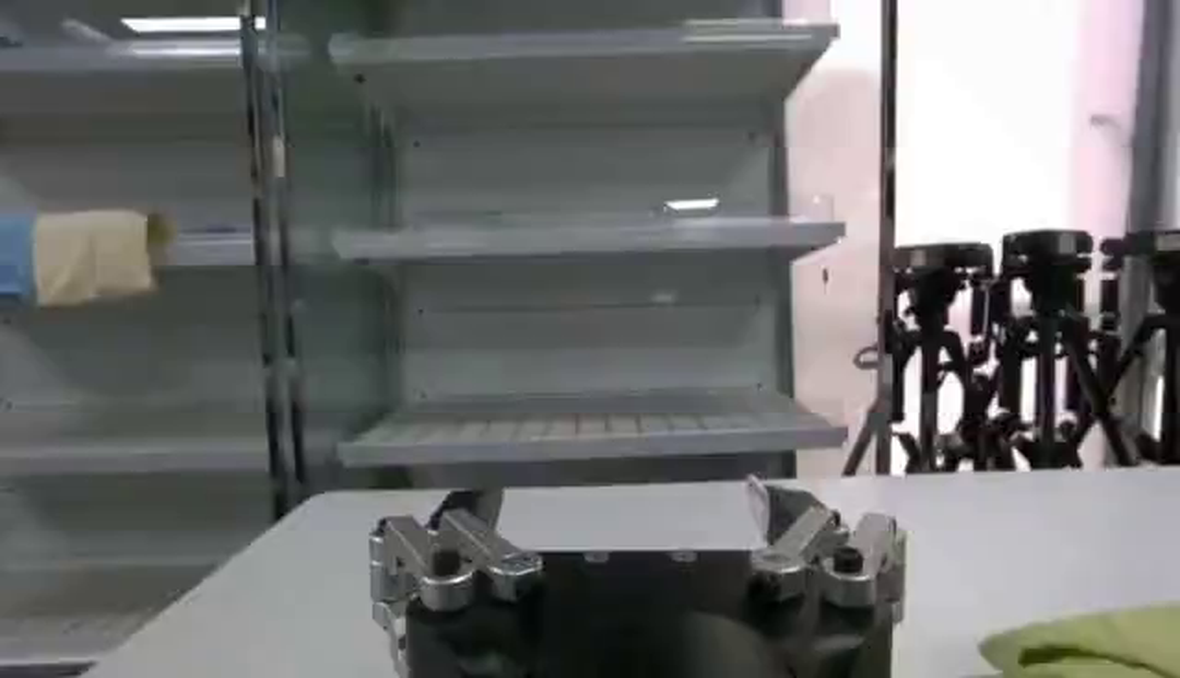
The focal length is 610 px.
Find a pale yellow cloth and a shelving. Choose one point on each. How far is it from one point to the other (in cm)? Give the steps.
Pale yellow cloth: pixel (98, 257), depth ≈ 103.0 cm
Shelving: pixel (590, 240), depth ≈ 104.5 cm
Difference across the image ≈ 84.2 cm
Depth difference = 104.5 - 103.0 = 1.5 cm
Total distance = √(difference across the image² + depth difference²) = √(84.2² + 1.5²) = 84.2 cm
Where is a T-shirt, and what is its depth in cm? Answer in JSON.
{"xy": [1088, 642], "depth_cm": 30.7}
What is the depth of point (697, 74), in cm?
120.8
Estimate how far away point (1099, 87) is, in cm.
164.5
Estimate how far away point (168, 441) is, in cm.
111.2
